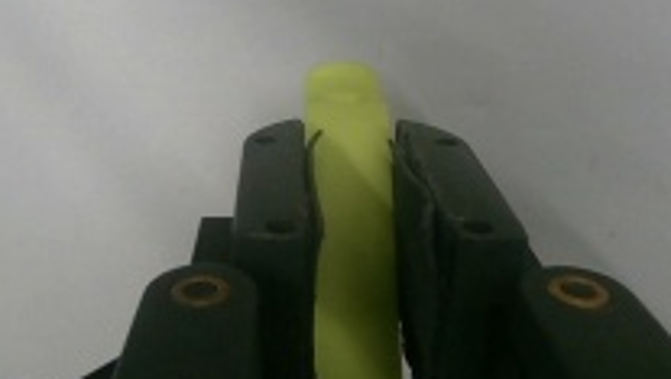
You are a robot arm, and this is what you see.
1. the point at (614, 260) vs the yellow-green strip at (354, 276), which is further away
The point at (614, 260).
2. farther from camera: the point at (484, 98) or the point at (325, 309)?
The point at (484, 98).
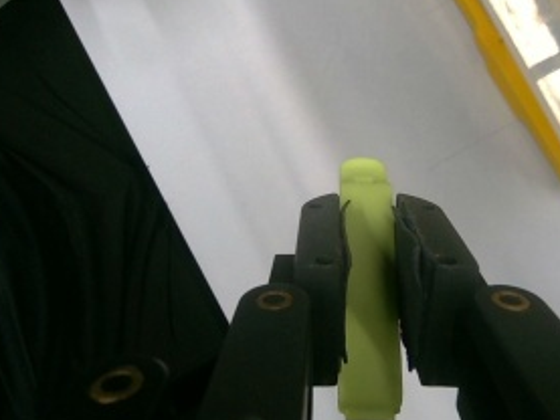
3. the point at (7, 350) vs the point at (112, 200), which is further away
The point at (112, 200).
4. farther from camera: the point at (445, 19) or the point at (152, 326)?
The point at (152, 326).
